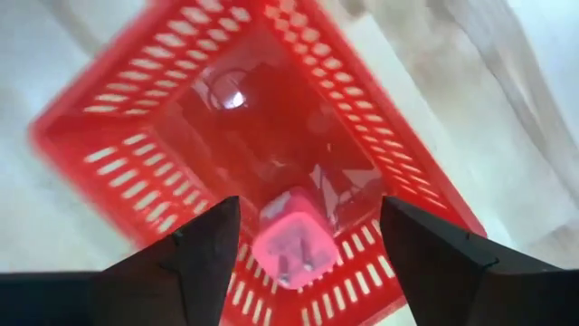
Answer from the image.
I'd like to know how much farther the spot at (x=505, y=173) is than the pink blob seen at (x=296, y=244) from where the camera is.
Answer: 0.034m
Q: distance between the spot at (x=36, y=80) and the spot at (x=139, y=24)?
Answer: 0.106m
i need the depth for the spot at (x=36, y=80)
Answer: 0.163m
